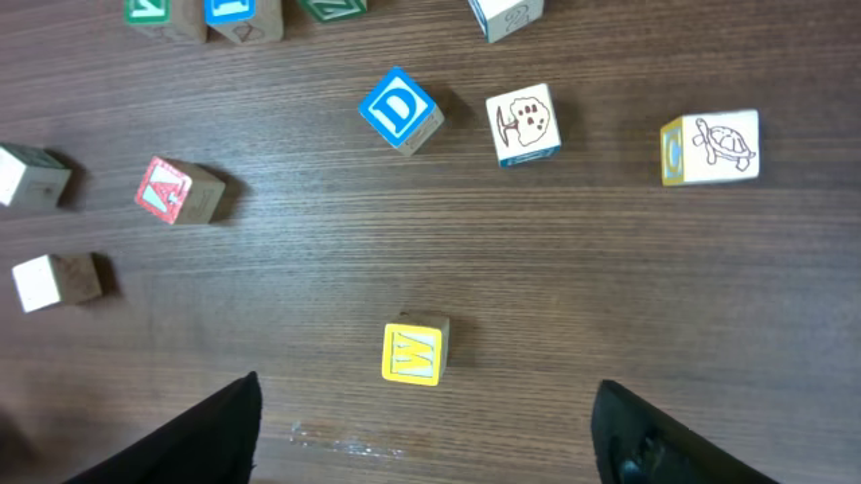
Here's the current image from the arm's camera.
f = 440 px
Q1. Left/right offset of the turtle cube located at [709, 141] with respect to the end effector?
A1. Estimate: 125 mm to the right.

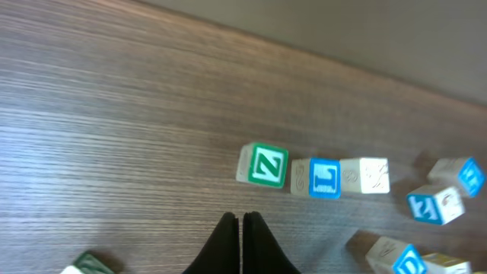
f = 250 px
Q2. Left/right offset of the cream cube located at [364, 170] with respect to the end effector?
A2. Estimate: 104 mm to the right.

